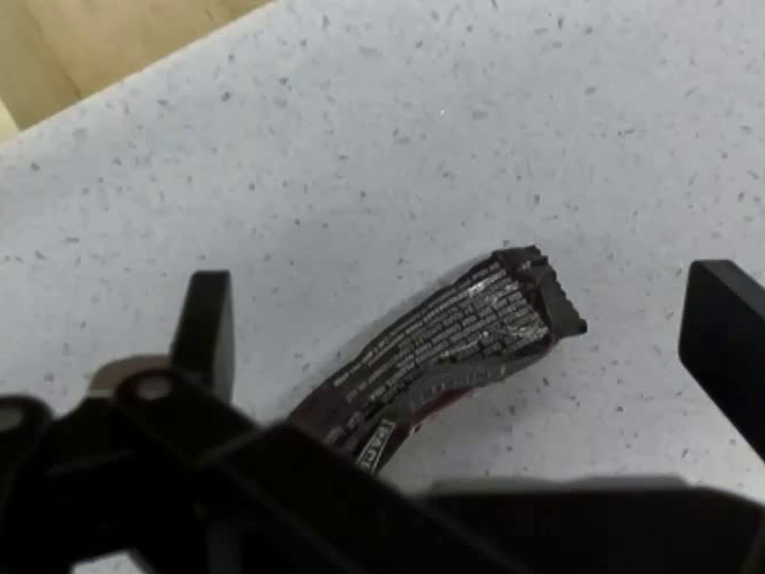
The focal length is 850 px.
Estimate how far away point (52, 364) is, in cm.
25.6
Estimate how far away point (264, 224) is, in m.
0.25
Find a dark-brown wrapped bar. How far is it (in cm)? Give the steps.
Position in the image: (444, 352)
Edge pixels: (403, 315), (460, 397)
Span in pixels = √((460 - 403)² + (397 - 315)²) = 100 px
Actual span ≈ 3.0 cm
Depth = focal length · actual span / span in pixels = 850 · 3.0 / 100 = 25.5 cm
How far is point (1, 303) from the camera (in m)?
0.25
